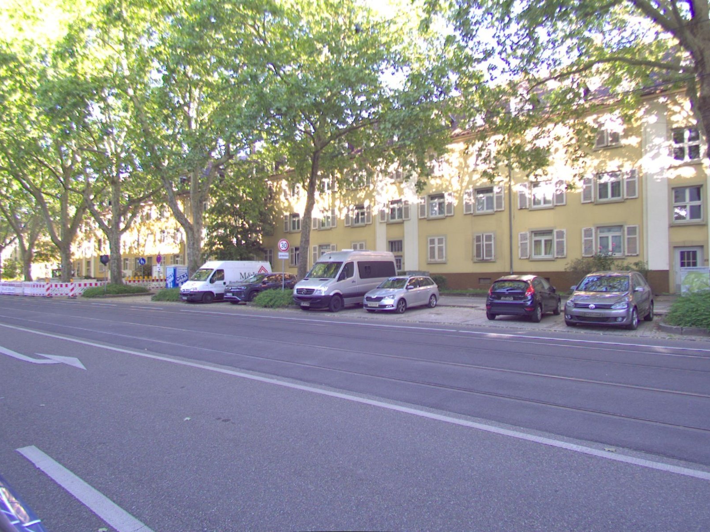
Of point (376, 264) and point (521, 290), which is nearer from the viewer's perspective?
point (521, 290)

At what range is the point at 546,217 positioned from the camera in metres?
26.1

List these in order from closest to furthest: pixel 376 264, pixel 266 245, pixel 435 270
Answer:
pixel 376 264
pixel 435 270
pixel 266 245

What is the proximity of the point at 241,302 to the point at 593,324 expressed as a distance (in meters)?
16.0

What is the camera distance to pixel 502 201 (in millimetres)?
27561

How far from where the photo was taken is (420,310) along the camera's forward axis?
18.9 meters

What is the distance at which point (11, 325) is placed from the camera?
13.7 meters

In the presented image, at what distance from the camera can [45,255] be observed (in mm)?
66678

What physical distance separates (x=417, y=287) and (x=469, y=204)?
40.4ft

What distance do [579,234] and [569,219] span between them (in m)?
1.02

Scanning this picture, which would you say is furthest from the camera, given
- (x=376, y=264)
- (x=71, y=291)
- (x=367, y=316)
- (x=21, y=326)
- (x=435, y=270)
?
(x=71, y=291)

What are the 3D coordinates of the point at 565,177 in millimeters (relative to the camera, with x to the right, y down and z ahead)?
(11971, -4888, 25392)

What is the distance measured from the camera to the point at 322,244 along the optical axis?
36691 millimetres

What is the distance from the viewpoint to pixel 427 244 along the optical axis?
101 feet

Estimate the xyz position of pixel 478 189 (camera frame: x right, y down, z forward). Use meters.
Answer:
(7.96, -4.77, 28.71)

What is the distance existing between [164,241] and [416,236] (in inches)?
1290

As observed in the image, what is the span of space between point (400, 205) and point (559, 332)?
2123 centimetres

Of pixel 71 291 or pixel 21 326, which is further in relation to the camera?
pixel 71 291

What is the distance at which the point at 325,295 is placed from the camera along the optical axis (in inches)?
706

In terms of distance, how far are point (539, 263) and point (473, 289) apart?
4.35 metres

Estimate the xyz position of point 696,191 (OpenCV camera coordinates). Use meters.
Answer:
(17.89, -3.81, 23.49)

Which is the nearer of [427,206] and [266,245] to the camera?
[427,206]

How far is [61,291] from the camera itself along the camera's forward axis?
3856cm
